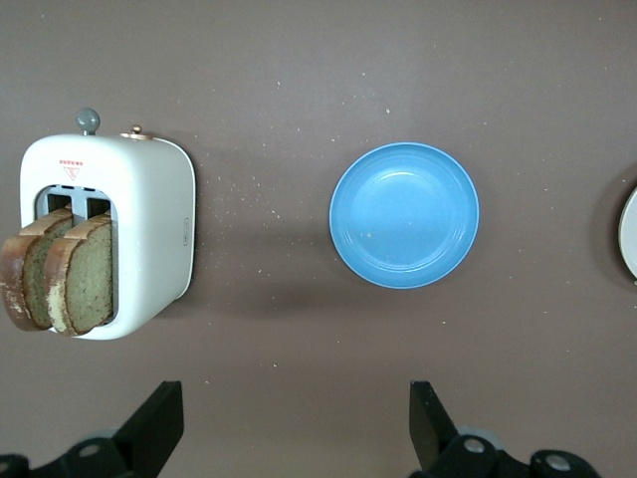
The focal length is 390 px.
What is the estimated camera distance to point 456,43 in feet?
1.608

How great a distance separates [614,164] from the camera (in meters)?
0.514

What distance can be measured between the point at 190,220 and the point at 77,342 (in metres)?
0.294

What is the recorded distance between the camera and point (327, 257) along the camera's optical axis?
56.0 centimetres

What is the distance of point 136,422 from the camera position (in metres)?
0.118

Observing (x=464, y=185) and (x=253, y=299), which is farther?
(x=253, y=299)

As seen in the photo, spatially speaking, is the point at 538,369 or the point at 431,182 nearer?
the point at 431,182

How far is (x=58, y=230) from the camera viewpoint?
379 mm

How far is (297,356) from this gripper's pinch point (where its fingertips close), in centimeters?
44.7

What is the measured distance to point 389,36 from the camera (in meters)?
0.492

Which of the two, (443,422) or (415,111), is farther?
(415,111)

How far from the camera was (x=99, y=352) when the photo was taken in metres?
0.611

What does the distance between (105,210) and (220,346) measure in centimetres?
27.8

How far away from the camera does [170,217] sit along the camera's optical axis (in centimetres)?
46.4

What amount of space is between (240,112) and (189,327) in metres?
0.329

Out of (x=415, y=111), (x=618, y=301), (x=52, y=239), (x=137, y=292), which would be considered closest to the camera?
(x=52, y=239)

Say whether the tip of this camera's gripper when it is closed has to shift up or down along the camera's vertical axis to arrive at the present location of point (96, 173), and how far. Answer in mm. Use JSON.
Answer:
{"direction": "up", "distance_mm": 132}

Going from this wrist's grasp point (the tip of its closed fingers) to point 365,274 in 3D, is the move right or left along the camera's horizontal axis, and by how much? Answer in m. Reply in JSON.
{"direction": "right", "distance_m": 0.072}

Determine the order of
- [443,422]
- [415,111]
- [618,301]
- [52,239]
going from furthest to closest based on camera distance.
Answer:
1. [618,301]
2. [415,111]
3. [52,239]
4. [443,422]

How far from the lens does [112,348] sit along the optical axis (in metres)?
0.608

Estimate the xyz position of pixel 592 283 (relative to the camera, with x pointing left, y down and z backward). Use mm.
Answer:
(-390, 58, -551)

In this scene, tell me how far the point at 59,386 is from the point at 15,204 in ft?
0.988

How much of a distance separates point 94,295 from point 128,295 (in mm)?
35

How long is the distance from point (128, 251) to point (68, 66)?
0.305 m

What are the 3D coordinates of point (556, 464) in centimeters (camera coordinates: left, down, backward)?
(-5.7, 5.4, -9.3)

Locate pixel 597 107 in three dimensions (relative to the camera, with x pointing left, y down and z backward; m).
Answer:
(-0.360, -0.178, -0.499)

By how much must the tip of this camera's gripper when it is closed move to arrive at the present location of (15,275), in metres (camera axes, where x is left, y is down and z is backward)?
(0.258, -0.034, -0.171)
